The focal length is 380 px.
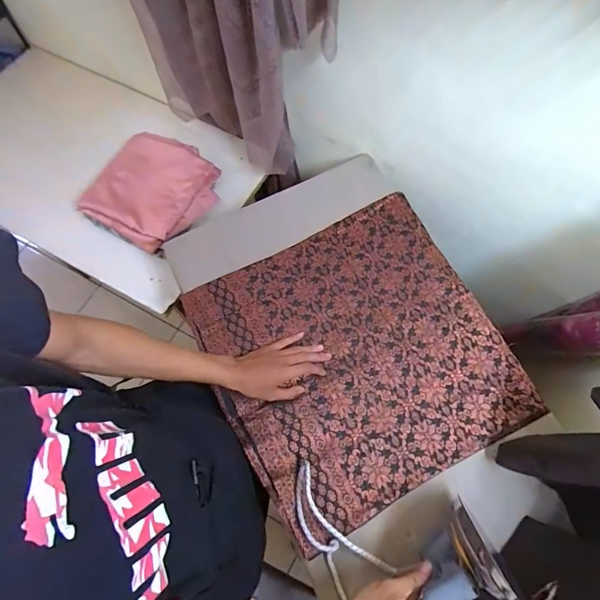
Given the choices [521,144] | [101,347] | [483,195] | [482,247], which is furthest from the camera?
[482,247]

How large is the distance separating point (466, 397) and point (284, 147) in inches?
24.58

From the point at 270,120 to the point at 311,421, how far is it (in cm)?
59.6

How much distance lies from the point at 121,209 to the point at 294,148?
407 mm

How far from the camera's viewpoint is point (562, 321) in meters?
0.831

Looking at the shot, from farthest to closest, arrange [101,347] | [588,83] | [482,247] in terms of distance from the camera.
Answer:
[482,247] > [588,83] > [101,347]

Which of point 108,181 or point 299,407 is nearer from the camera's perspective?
point 299,407

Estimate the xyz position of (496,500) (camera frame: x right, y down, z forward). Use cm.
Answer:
(30.3, 31.0, 59.1)

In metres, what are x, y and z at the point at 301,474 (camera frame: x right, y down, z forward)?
(0.002, 0.271, 0.594)

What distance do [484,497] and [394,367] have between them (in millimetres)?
236

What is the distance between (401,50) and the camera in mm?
604

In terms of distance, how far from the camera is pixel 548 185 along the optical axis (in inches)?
27.02

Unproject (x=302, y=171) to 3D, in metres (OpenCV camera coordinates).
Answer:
(0.006, -0.299, 0.894)

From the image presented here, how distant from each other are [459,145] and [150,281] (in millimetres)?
679

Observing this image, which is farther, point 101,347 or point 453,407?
point 453,407

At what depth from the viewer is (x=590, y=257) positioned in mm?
767

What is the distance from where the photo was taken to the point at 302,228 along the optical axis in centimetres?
84.3

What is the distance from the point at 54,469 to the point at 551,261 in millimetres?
926

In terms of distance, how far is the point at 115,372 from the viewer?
1.527ft

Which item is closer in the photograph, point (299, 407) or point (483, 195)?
point (299, 407)

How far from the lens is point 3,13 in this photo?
90.7 centimetres

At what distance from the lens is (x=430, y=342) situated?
675mm

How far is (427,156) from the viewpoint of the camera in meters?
0.733
